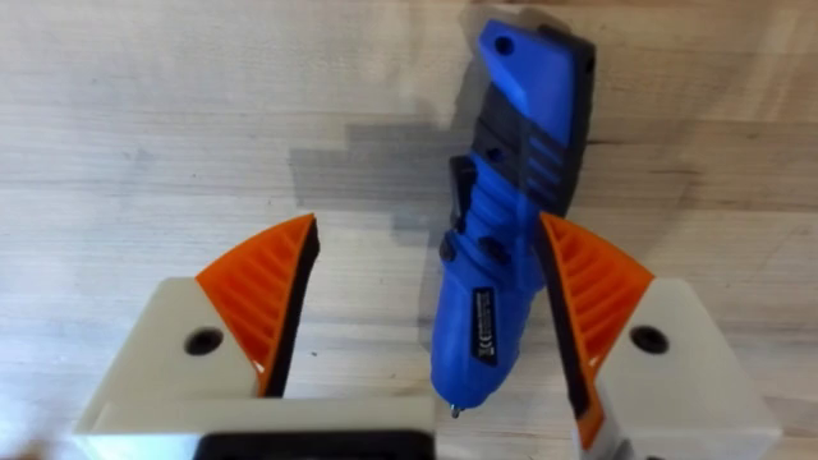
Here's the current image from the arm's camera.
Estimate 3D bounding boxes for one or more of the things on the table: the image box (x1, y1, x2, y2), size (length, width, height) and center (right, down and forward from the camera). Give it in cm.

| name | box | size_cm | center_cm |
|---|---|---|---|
| blue cordless screwdriver | [431, 20, 596, 418] | [20.0, 5.1, 4.1] | [4.0, 0.7, 23.2] |

